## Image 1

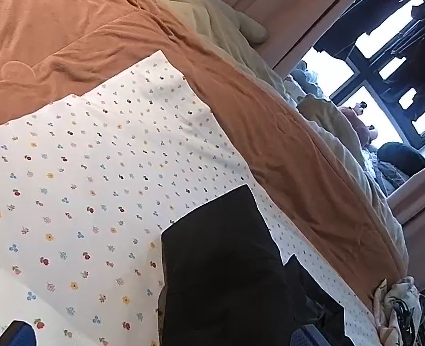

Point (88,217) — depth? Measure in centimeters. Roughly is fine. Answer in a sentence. Its depth is about 27 centimeters.
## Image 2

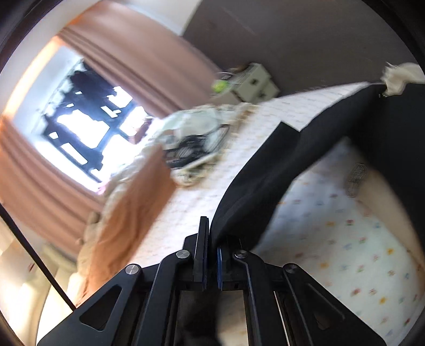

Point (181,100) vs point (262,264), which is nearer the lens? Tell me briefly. Point (262,264).
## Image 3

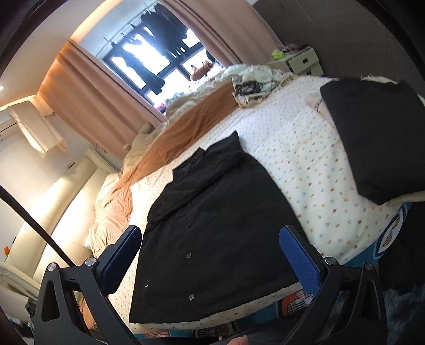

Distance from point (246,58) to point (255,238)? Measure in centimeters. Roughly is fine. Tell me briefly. Looks like 184 centimeters.
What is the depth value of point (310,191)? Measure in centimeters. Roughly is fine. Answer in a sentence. The camera is 35 centimeters from point (310,191).
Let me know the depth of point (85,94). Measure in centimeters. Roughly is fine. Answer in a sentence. That's 138 centimeters.
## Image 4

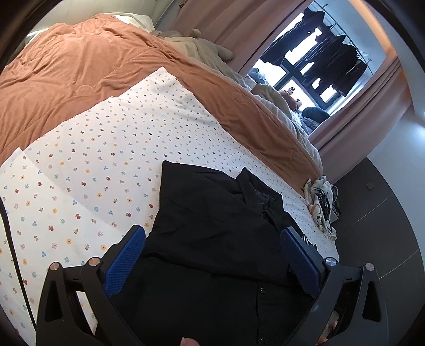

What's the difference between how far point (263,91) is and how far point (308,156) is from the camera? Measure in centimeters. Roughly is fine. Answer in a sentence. My estimate is 11 centimeters.
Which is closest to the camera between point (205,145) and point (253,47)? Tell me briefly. Point (205,145).
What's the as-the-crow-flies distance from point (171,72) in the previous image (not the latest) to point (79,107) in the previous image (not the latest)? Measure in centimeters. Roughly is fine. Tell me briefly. About 152 centimeters apart.
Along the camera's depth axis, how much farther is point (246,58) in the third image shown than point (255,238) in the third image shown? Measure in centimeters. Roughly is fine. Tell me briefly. 105 centimeters behind.
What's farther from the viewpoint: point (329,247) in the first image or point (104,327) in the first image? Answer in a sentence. Point (329,247) in the first image is deeper.
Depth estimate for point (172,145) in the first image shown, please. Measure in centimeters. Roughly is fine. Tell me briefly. Close to 49 centimeters.
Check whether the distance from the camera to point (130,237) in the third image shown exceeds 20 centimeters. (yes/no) no
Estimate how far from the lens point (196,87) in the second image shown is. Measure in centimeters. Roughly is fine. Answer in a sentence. Its depth is about 144 centimeters.
